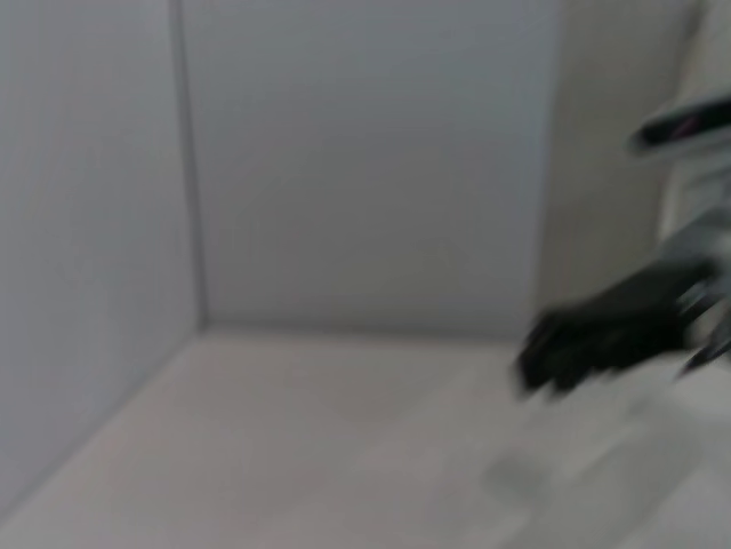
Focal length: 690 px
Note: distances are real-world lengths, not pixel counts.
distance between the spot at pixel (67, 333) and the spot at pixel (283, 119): 0.309 metres.
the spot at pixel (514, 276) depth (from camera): 0.770 metres.
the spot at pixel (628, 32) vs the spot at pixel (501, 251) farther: The spot at pixel (628, 32).
